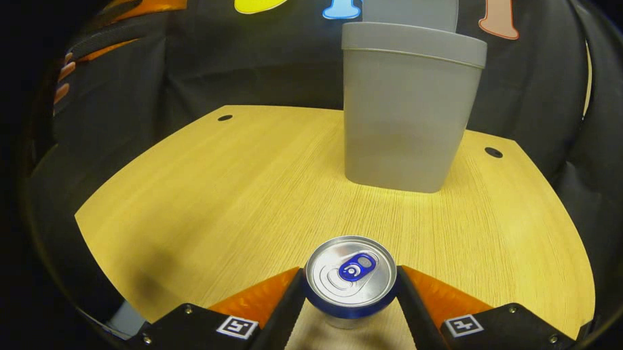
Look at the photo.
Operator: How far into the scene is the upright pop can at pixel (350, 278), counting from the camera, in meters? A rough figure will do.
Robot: 0.12
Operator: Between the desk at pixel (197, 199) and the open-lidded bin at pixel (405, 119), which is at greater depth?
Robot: desk
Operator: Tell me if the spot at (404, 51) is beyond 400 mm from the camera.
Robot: No
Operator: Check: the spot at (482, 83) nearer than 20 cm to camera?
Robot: No
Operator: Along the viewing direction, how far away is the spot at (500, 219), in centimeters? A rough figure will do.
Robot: 24
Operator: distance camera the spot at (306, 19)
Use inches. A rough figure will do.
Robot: 21
